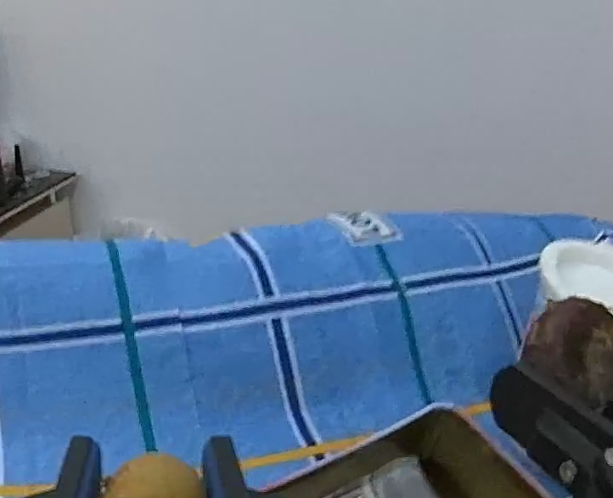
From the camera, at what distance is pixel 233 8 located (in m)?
1.121

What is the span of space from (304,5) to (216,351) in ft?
3.345

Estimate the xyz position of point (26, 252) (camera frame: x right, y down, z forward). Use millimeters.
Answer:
(-149, -1, 251)

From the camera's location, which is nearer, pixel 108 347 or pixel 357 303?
pixel 108 347

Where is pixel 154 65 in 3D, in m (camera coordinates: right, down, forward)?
(-0.359, -0.477, 1.230)

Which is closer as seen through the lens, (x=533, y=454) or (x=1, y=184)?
(x=533, y=454)

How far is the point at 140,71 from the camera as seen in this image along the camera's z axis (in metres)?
1.248

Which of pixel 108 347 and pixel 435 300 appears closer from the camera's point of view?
pixel 108 347

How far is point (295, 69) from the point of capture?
1151 mm

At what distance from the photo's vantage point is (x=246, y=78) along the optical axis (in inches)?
46.88

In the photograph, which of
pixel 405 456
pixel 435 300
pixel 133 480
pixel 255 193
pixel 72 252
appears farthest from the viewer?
pixel 255 193

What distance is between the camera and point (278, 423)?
25.2 cm

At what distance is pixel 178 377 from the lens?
245 millimetres

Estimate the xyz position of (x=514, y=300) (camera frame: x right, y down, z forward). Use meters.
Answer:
(0.139, 0.029, 0.324)

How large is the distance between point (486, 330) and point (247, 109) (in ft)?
3.353

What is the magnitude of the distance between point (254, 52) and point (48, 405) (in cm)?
108.2

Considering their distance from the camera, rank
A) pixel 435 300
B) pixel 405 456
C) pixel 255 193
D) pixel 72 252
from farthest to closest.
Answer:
pixel 255 193
pixel 435 300
pixel 72 252
pixel 405 456

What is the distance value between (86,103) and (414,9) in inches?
35.59

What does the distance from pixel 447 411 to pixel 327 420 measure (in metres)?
0.072

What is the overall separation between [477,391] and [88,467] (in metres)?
0.253

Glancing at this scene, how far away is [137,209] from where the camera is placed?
4.698 feet

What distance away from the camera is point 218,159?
1.304 m

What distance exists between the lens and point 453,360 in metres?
0.297
